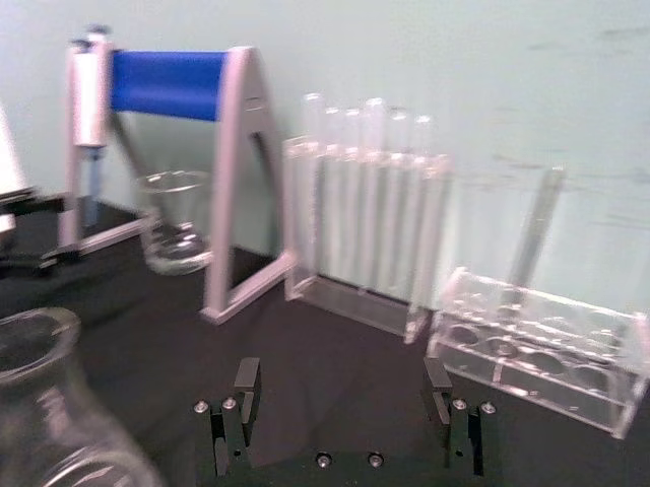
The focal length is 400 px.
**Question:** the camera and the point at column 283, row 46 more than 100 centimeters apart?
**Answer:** No.

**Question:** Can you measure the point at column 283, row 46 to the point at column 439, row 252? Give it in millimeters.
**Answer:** Roughly 288 millimeters.

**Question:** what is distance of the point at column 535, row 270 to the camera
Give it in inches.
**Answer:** Estimated at 15.2 inches.

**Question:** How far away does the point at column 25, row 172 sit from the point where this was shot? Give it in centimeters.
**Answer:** The point at column 25, row 172 sits about 93.0 centimeters away.

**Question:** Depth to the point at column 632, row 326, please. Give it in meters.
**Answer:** The camera is 0.343 meters from the point at column 632, row 326.

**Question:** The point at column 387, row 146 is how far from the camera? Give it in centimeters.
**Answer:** About 37.5 centimeters.

